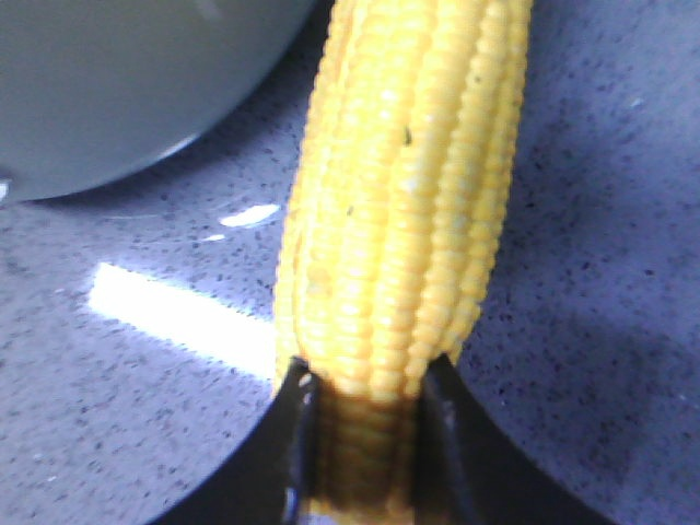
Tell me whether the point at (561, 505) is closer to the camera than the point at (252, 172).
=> Yes.
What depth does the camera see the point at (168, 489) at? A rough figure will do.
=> Approx. 200 mm.
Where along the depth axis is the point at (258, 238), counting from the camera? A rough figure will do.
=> Approx. 201 mm.
